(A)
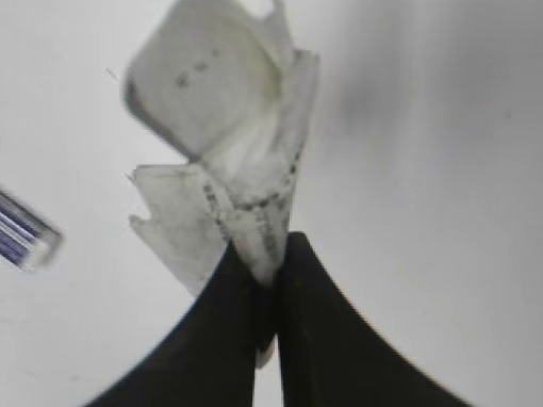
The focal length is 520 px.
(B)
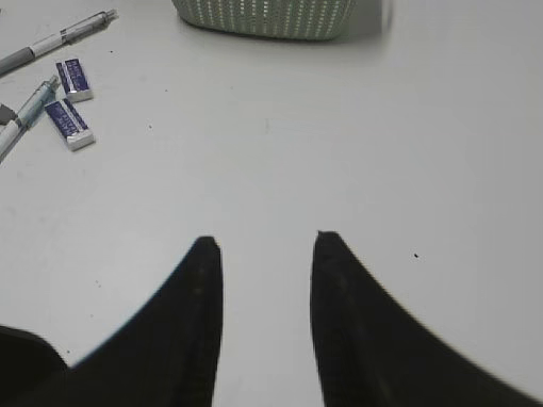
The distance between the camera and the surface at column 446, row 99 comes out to 47.8 centimeters.
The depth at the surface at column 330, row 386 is 10.4 centimeters.
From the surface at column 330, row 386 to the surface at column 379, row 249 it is 28.9 centimeters.
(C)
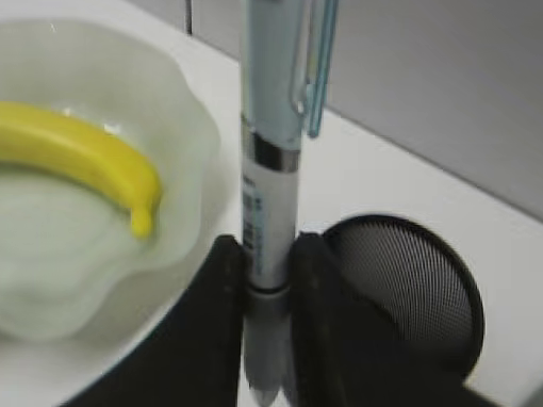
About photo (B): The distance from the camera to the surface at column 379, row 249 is 38.4 centimeters.
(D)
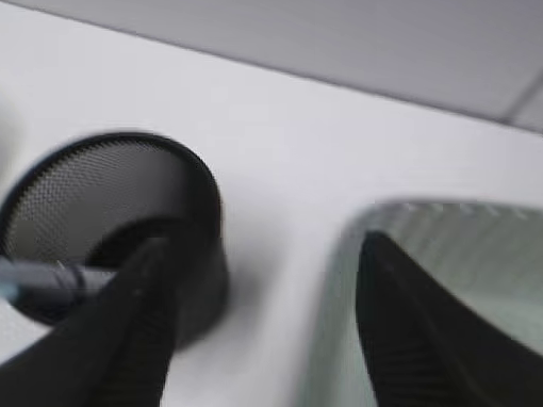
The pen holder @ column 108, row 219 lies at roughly 26.0 centimeters from the camera.
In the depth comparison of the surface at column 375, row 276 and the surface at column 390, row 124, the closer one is the surface at column 375, row 276.
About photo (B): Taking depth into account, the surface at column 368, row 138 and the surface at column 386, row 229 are 9.2 centimeters apart.
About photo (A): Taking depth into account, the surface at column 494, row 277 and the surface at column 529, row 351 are 4.4 centimeters apart.
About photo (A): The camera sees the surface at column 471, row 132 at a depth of 20.2 centimeters.
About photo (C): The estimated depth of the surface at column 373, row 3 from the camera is 32.1 centimeters.
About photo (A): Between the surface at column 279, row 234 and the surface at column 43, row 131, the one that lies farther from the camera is the surface at column 43, row 131.
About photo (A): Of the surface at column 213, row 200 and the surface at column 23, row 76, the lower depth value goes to the surface at column 213, row 200.
